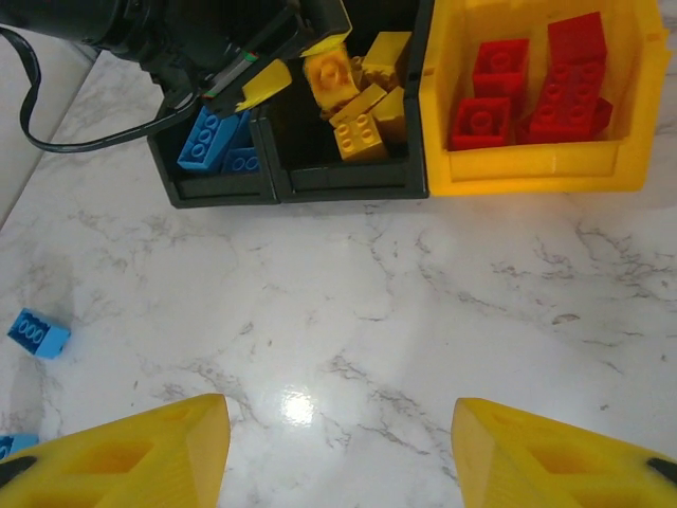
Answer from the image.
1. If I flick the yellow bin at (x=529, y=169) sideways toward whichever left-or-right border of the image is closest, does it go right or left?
right
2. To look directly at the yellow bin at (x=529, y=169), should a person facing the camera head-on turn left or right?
left
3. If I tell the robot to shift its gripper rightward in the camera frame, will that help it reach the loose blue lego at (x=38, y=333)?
no
